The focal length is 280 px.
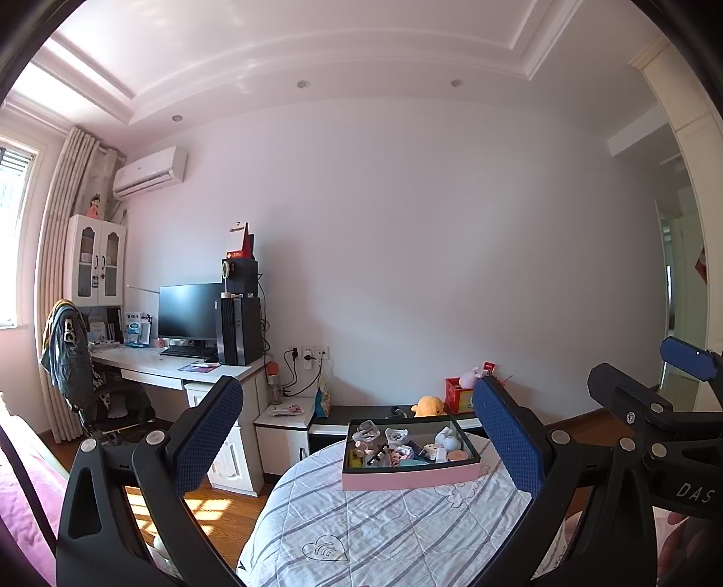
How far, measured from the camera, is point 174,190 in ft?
5.774

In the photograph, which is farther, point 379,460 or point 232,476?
point 232,476

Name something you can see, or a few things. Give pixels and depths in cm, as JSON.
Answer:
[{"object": "striped quilt", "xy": [361, 532], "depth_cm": 32.6}, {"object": "pink tray", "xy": [406, 478], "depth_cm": 44.6}]

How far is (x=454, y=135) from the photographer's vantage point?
5.468 feet

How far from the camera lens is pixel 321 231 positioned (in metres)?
1.688

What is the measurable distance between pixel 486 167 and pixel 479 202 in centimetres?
30.3

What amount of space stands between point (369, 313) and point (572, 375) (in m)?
1.646

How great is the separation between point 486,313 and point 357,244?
920 millimetres

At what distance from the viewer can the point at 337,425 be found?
137.3cm

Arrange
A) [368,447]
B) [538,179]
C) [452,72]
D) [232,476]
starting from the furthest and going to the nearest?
[538,179] > [452,72] > [232,476] > [368,447]

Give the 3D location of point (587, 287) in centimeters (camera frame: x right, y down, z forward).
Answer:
(179.4, -7.9, 159.9)

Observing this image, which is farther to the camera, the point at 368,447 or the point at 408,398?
the point at 408,398

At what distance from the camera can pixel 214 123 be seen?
5.764 ft

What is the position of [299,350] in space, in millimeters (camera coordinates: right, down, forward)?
(-347, 324, 1671)

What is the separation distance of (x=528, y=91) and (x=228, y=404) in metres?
2.428

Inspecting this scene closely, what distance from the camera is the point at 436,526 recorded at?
12.84 inches

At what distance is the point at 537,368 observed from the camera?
5.258 feet

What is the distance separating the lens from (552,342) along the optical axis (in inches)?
63.08
